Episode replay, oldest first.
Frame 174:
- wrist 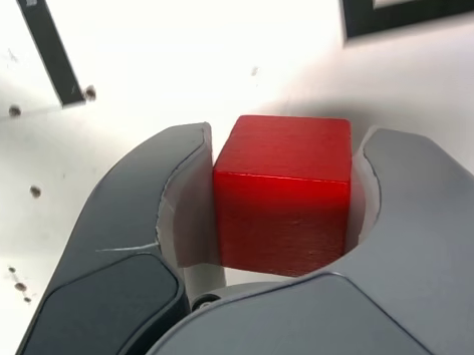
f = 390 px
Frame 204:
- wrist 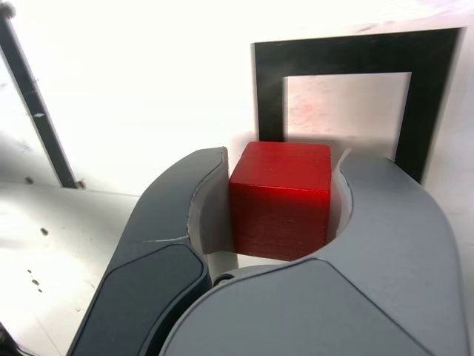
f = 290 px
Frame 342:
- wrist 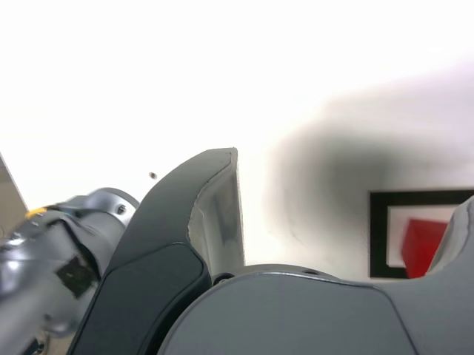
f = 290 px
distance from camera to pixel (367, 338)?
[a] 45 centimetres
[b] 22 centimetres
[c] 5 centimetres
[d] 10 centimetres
c
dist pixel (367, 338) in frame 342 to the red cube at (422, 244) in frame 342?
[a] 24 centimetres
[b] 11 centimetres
a
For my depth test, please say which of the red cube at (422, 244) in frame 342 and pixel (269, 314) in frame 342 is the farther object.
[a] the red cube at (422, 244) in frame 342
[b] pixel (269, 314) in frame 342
a
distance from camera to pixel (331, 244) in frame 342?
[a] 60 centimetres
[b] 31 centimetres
b
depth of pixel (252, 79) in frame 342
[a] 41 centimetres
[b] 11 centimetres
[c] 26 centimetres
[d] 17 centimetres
c
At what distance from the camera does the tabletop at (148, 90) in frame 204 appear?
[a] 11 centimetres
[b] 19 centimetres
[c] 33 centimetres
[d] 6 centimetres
b
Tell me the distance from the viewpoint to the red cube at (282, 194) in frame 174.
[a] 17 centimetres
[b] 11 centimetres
b
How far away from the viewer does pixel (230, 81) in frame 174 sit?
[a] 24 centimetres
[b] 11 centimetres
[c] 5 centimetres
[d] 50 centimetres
a
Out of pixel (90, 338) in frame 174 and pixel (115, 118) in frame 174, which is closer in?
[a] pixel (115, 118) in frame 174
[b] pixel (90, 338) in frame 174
b
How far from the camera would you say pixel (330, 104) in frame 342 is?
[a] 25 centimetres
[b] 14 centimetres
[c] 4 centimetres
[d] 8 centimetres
a
